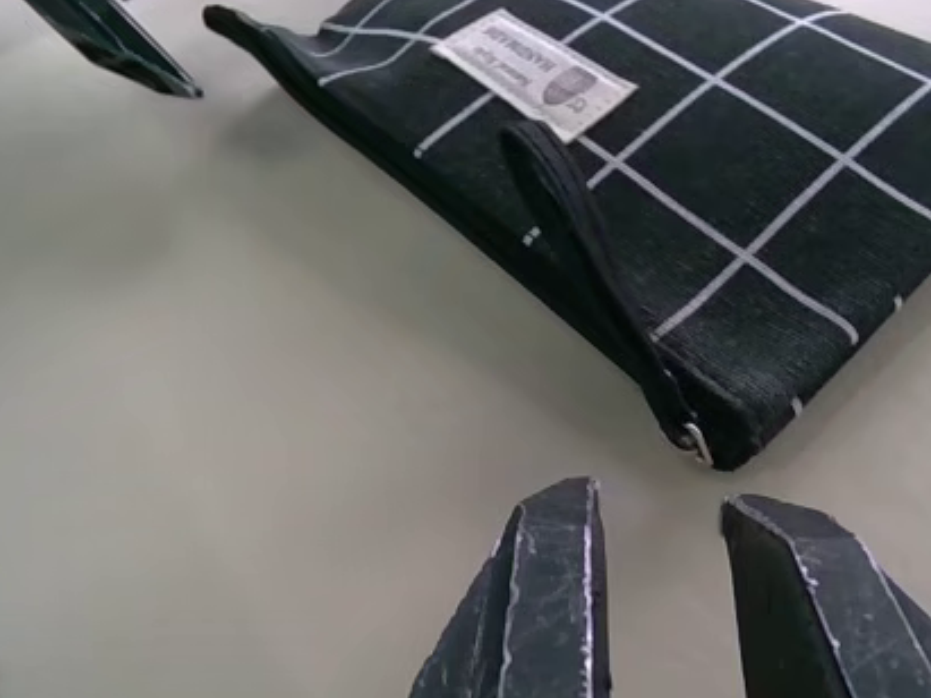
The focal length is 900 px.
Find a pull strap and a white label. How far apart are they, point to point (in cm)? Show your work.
Pull strap: pixel (551, 186), depth ≈ 18.7 cm
White label: pixel (537, 73), depth ≈ 25.8 cm
Gap across the image ≈ 5.1 cm
Depth gap = 25.8 − 18.7 = 7.1 cm
Distance = √(gap across the image² + depth gap²) = √(5.1² + 7.1²) = 8.7 cm
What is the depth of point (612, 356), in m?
0.209
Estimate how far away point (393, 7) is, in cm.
29.3
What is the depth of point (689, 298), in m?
0.204
